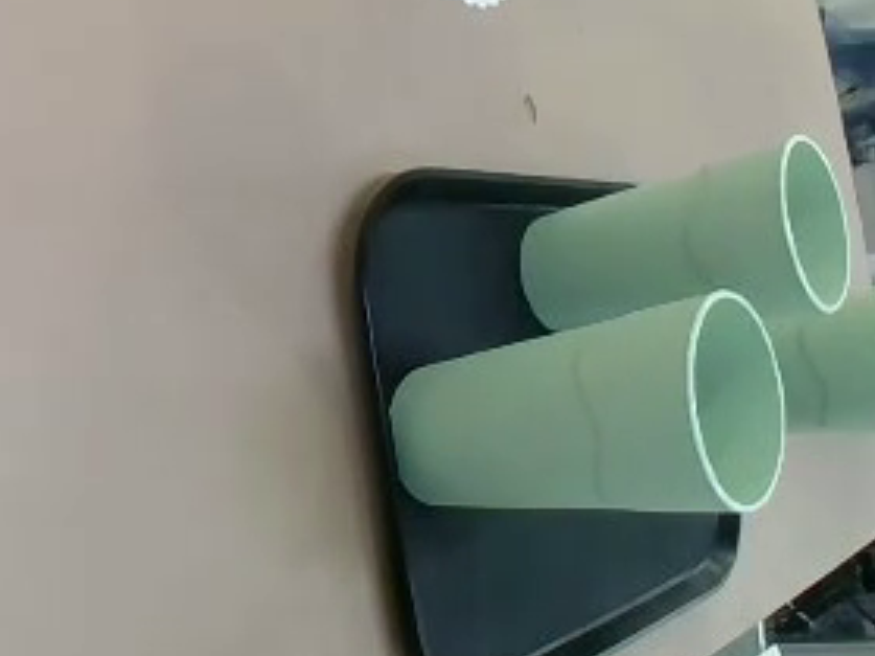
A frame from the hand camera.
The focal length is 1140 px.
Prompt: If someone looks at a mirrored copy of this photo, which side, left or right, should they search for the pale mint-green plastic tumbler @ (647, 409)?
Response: left

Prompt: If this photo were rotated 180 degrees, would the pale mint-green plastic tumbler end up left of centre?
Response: yes

